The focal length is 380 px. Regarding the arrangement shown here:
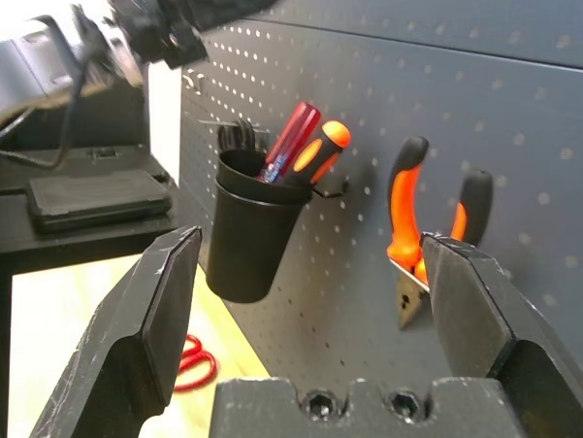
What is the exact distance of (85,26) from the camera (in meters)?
0.237

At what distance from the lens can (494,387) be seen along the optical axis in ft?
0.207

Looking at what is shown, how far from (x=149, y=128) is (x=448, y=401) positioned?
158.4 centimetres

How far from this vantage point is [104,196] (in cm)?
98.8

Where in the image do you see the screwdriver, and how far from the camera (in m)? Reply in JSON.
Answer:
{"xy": [288, 142], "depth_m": 0.329}

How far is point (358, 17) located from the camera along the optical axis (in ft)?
0.987

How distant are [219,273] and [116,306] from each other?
0.248m

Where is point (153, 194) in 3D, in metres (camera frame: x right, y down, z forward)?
(-0.374, -0.067, 1.039)

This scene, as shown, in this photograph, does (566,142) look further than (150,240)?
No

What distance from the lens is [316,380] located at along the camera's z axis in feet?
1.361

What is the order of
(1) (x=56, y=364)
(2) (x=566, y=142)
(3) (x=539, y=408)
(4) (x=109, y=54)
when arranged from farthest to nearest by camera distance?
(1) (x=56, y=364)
(4) (x=109, y=54)
(2) (x=566, y=142)
(3) (x=539, y=408)

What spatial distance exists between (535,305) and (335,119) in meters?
0.206

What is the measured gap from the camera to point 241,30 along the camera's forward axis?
46.2cm

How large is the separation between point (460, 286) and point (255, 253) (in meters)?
0.224

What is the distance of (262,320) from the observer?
509mm

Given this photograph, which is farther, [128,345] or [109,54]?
[109,54]

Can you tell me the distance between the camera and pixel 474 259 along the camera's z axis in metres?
0.102

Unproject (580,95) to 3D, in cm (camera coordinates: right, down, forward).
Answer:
(13.8, -5.9, 18.8)
